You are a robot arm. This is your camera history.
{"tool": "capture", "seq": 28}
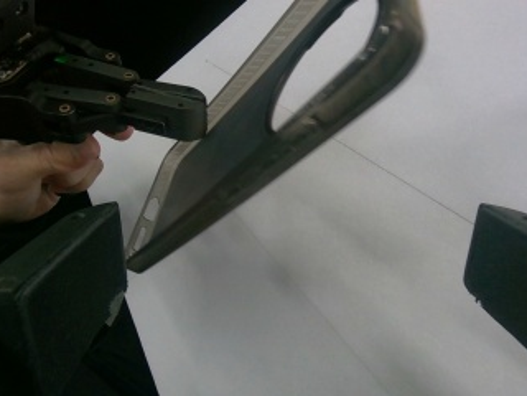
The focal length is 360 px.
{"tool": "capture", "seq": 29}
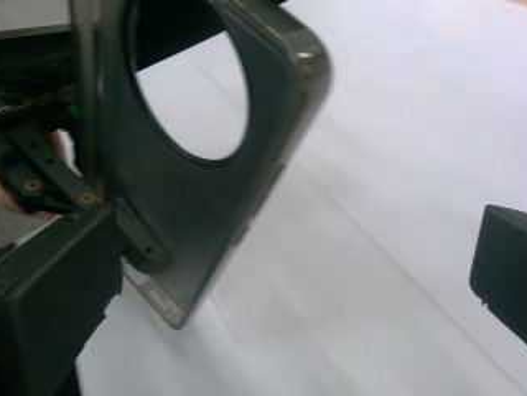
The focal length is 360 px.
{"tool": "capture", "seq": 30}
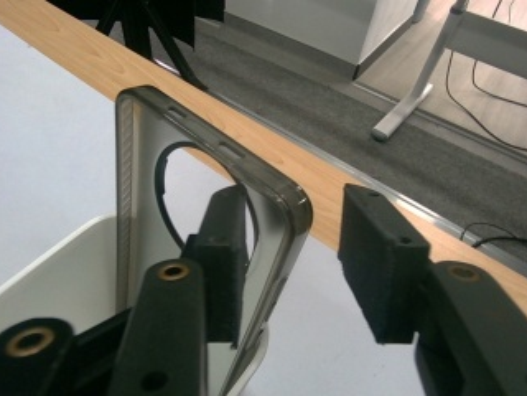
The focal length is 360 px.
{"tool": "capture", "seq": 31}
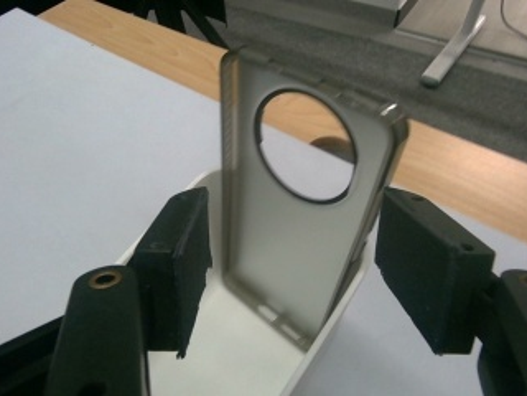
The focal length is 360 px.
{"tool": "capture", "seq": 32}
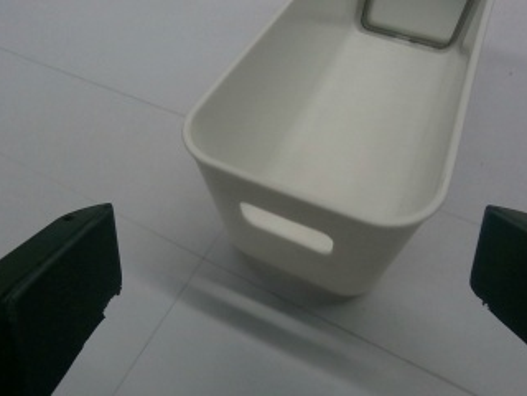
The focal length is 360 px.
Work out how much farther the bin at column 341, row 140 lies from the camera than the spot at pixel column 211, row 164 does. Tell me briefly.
The bin at column 341, row 140 sits 0.125 m further back.
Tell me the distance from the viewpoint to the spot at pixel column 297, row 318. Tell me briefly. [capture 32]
Roughly 0.192 m from the viewpoint.
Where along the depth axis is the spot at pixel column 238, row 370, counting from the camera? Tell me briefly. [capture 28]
Close to 0.205 m.
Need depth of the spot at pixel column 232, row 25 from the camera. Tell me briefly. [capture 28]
It's roughly 0.441 m from the lens.
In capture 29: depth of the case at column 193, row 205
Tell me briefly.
Maybe 0.131 m.
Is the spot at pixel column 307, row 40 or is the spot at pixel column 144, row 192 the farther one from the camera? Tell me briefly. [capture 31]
The spot at pixel column 307, row 40 is more distant.
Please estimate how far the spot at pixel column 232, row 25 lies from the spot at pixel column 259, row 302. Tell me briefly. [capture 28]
Close to 0.356 m.
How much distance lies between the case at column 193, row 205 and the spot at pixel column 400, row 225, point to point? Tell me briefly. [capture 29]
Around 0.159 m.
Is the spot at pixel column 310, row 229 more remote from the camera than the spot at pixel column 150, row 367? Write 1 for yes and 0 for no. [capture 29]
1
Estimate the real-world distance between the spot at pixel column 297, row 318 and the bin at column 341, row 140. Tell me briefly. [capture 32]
Approximately 0.126 m.
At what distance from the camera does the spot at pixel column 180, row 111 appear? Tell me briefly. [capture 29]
I'd estimate 0.372 m.
